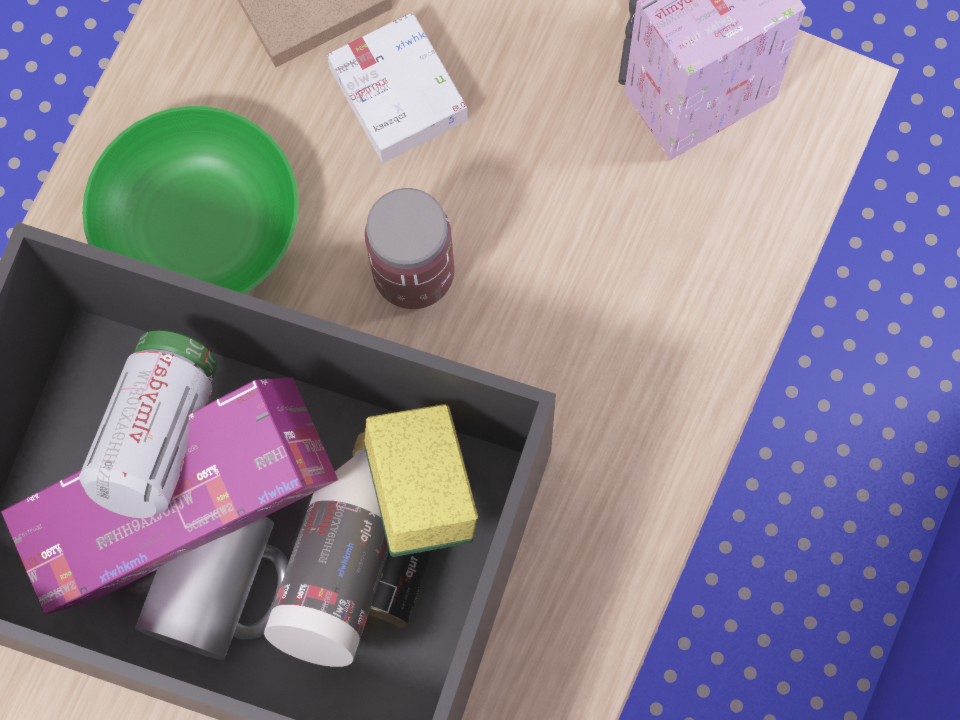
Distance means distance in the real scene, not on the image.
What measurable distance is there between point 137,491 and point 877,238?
1.118 meters

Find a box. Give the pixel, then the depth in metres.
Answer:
(707,64), 1.375 metres

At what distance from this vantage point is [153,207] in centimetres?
152.2

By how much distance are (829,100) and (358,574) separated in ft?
1.742

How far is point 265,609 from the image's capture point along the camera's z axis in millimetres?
1441

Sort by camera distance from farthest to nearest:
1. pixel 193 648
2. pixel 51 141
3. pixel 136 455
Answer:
pixel 51 141
pixel 193 648
pixel 136 455

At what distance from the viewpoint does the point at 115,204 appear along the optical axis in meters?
1.509

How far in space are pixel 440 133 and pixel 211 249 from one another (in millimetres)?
196

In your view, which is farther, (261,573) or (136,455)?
(261,573)

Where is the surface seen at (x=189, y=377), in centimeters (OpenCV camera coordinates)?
(-19.2, 1.2, 132.4)

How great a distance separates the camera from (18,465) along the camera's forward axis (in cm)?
147.2

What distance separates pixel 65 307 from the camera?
58.14 inches

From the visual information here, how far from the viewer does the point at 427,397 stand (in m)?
1.399

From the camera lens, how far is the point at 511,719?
142.0 cm

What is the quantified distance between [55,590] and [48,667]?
10.9 centimetres

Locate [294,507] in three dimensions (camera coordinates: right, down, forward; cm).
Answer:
(-13.5, 10.7, 146.0)

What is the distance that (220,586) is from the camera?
137.2 centimetres

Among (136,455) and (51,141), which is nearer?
(136,455)
